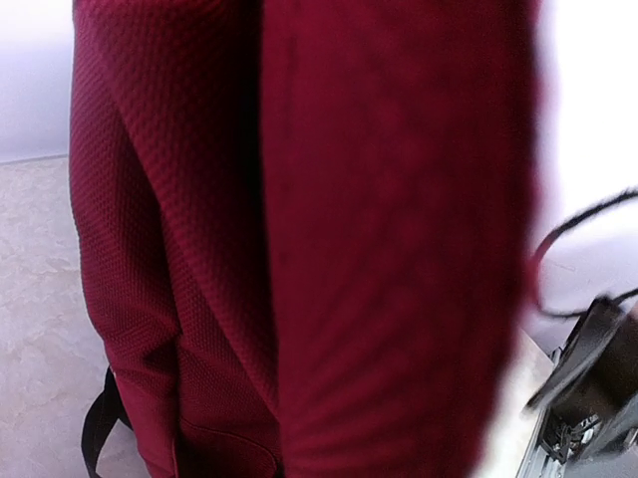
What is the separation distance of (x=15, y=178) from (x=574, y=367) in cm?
59.0

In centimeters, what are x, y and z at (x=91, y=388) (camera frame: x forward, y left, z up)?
(23.4, 19.2, -12.5)

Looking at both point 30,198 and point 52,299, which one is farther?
point 30,198

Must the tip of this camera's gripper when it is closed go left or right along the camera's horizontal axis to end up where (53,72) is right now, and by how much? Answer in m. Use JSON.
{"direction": "left", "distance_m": 0.357}

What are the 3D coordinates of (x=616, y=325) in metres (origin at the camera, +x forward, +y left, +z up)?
(0.153, -0.176, -0.051)

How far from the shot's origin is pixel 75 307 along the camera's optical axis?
0.278m

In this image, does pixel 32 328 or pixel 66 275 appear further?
pixel 66 275

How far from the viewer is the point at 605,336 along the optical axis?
151 mm

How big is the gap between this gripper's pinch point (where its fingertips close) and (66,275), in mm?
329

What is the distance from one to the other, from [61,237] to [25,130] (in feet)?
0.662

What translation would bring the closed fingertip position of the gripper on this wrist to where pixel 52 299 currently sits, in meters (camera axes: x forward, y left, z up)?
(0.174, 0.260, -0.007)

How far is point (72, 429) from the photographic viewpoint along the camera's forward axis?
0.656ft

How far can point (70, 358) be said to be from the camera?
0.792ft

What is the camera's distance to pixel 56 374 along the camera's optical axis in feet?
0.733

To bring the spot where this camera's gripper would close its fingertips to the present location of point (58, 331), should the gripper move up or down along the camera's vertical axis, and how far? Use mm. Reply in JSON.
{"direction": "down", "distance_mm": 33}

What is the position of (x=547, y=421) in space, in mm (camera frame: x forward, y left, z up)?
(416, -354, -283)

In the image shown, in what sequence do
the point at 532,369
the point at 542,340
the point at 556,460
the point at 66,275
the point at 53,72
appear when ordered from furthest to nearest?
the point at 542,340, the point at 532,369, the point at 53,72, the point at 66,275, the point at 556,460

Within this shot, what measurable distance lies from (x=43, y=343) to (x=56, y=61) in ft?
1.165

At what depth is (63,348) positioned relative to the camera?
0.799 feet

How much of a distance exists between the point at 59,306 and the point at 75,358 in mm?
59

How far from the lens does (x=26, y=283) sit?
0.861ft

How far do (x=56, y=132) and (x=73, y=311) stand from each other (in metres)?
0.299

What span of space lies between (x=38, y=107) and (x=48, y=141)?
0.062 metres

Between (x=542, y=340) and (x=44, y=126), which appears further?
(x=542, y=340)

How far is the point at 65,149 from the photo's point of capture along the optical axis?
0.427 meters

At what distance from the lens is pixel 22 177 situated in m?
0.344

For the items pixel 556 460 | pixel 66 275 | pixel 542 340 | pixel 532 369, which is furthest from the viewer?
pixel 542 340
